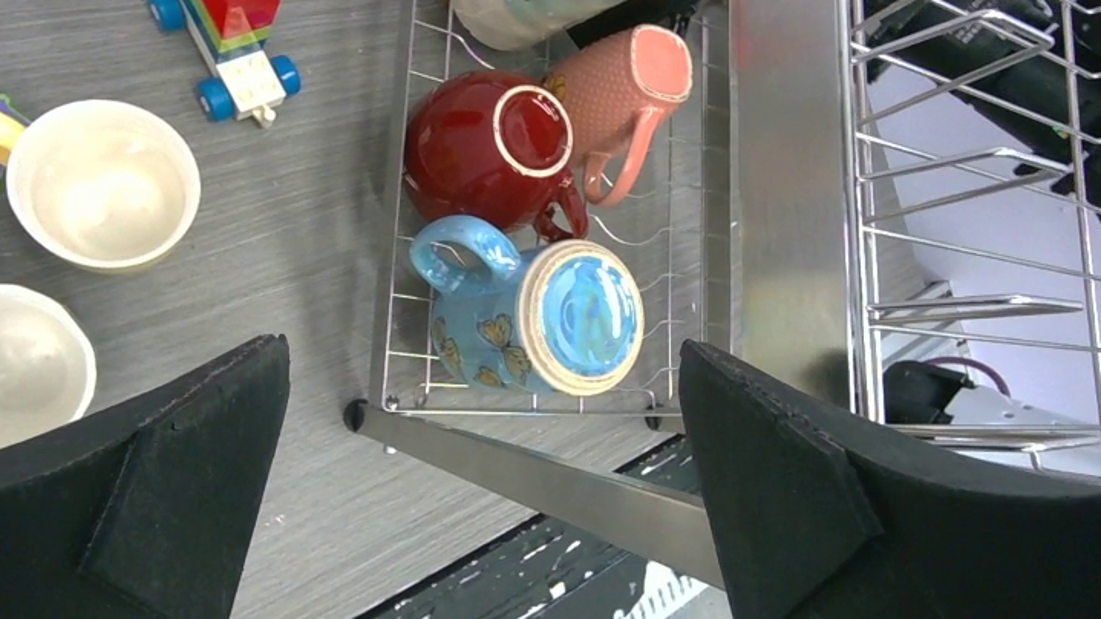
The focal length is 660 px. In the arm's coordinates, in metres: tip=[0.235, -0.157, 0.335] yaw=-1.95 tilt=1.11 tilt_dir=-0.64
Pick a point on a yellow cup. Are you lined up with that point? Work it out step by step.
Yellow cup: pixel (103, 170)
Spot straight below the gripper: (263, 369)
Error right in the image ≈ -0.100 m
Error up in the image ≈ 0.114 m
Image right, in the arm's axes = (cos(yaw), sin(yaw)) = (cos(-1.95), sin(-1.95)) = (-0.370, -0.929)
Image up, in the arm's axes = (-sin(yaw), cos(yaw)) = (0.929, -0.370)
Move = error right · image right + error up · image up = -0.100 · (-0.370, -0.929) + 0.114 · (0.929, -0.370) = (0.143, 0.051) m
New position = tip + move = (0.235, -0.157) + (0.143, 0.051) = (0.378, -0.106) m
Length of the move = √(0.143² + 0.051²) = 0.152 m
Lined up (within 0.02 m)? 0.152 ≥ 0.02, so no
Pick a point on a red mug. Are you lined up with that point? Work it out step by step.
Red mug: pixel (490, 135)
Spot straight below the gripper: (263, 369)
Error right in the image ≈ 0.098 m
Error up in the image ≈ 0.132 m
Image right, in the arm's axes = (cos(yaw), sin(yaw)) = (cos(-1.95), sin(-1.95)) = (-0.370, -0.929)
Image up, in the arm's axes = (-sin(yaw), cos(yaw)) = (0.929, -0.370)
Move = error right · image right + error up · image up = 0.098 · (-0.370, -0.929) + 0.132 · (0.929, -0.370) = (0.086, -0.140) m
New position = tip + move = (0.235, -0.157) + (0.086, -0.140) = (0.321, -0.297) m
Length of the move = √(0.086² + (-0.140)²) = 0.164 m
Lined up (within 0.02 m)? 0.164 ≥ 0.02, so no
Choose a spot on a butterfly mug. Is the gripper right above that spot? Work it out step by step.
Butterfly mug: pixel (535, 311)
Spot straight below the gripper: (263, 369)
Error right in the image ≈ 0.108 m
Error up in the image ≈ 0.028 m
Image right, in the arm's axes = (cos(yaw), sin(yaw)) = (cos(-1.95), sin(-1.95)) = (-0.370, -0.929)
Image up, in the arm's axes = (-sin(yaw), cos(yaw)) = (0.929, -0.370)
Move = error right · image right + error up · image up = 0.108 · (-0.370, -0.929) + 0.028 · (0.929, -0.370) = (-0.014, -0.111) m
New position = tip + move = (0.235, -0.157) + (-0.014, -0.111) = (0.221, -0.268) m
Length of the move = √((-0.014)² + (-0.111)²) = 0.112 m
Lined up (within 0.02 m)? 0.112 ≥ 0.02, so no
